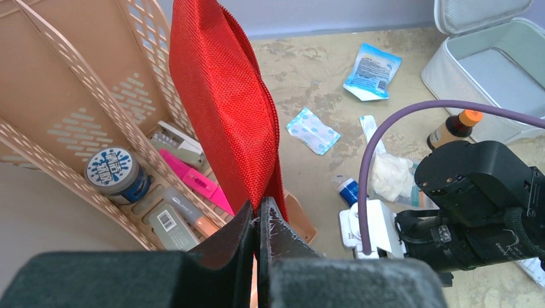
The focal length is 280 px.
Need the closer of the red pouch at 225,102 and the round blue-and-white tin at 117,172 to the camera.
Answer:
The red pouch.
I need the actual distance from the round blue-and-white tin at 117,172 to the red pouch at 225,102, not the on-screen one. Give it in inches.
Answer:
11.9 in.
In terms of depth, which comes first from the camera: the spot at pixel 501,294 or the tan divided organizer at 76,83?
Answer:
The tan divided organizer at 76,83.
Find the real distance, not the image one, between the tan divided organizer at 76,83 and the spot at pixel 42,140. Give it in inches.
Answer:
3.2 in.
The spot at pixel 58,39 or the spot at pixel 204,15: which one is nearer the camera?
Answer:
The spot at pixel 204,15.
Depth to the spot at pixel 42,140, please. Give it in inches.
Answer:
12.7 in.
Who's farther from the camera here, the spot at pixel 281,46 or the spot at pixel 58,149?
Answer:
The spot at pixel 281,46.
